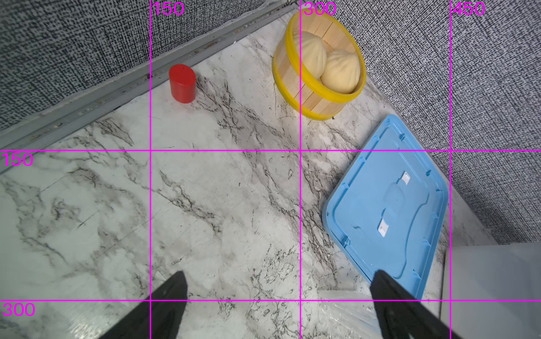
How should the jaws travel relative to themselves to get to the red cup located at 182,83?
Left: 11.3 cm, up: 7.6 cm, forward: 19.0 cm
